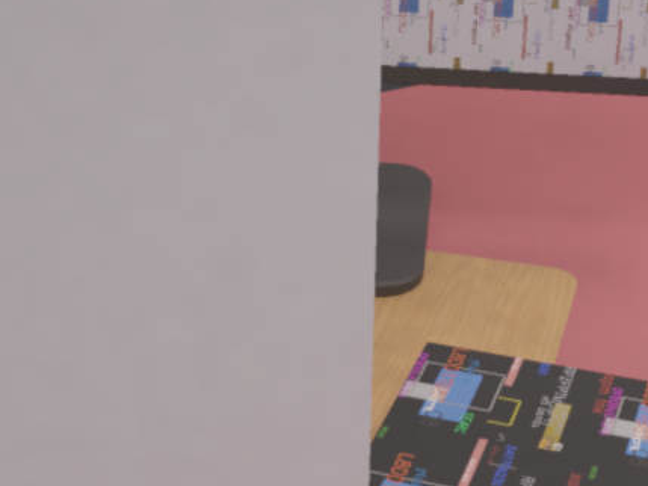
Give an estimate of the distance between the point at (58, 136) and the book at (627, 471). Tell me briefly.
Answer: It's about 41.8 centimetres.
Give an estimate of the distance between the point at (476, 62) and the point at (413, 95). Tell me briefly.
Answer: It's about 26.8 centimetres.
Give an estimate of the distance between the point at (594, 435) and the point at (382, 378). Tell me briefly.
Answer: It's about 12.2 centimetres.
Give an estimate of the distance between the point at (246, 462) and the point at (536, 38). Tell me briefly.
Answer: It's about 49.4 centimetres.
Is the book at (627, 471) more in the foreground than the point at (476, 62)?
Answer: Yes.
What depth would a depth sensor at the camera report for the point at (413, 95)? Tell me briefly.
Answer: The point at (413, 95) sits about 117.0 centimetres away.
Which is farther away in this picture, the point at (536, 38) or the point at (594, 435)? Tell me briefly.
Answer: The point at (536, 38) is further away.
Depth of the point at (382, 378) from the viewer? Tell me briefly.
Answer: Around 81.4 centimetres.
